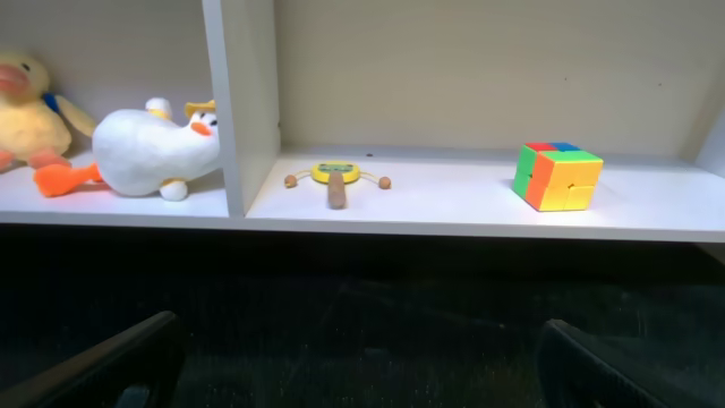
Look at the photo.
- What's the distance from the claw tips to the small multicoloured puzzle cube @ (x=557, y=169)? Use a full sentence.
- The gap from the gripper tips to the small multicoloured puzzle cube @ (x=557, y=169) is around 28.5 cm.
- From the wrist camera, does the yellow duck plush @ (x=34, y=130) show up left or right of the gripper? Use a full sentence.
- The lateral correction needed for the yellow duck plush @ (x=34, y=130) is to the left.
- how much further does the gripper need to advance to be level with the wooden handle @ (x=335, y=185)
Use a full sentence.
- Moving straight along its axis, the tool tip reaches the level of the wooden handle @ (x=335, y=185) after 24.8 cm.
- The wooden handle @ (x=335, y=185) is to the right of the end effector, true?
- no
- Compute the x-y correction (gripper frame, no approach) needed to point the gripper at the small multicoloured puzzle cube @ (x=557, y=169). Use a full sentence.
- The sideways and vertical offset from the gripper's axis to the small multicoloured puzzle cube @ (x=557, y=169) is 16.6 cm to the right and 4.8 cm down.
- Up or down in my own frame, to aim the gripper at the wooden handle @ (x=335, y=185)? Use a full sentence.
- For pointing at the wooden handle @ (x=335, y=185), the required vertical shift in the tool frame is down.
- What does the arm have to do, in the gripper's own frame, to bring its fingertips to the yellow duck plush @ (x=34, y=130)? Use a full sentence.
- Measured from the fingertips in the tool frame, the yellow duck plush @ (x=34, y=130) lies 33.8 cm to the left, 3.5 cm down and 28.9 cm forward.
